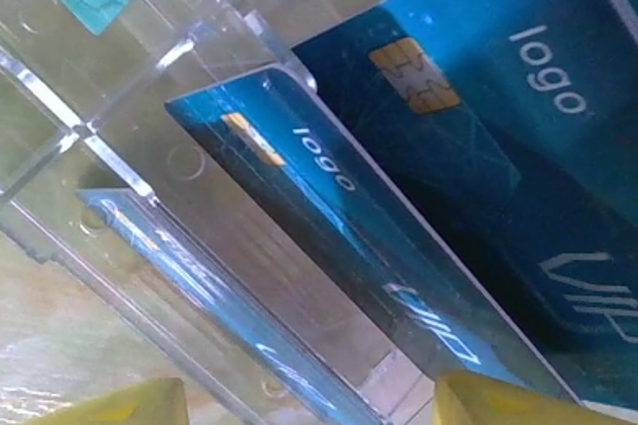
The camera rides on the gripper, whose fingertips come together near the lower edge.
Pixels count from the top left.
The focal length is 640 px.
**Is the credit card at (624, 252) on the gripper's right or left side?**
The answer is right.

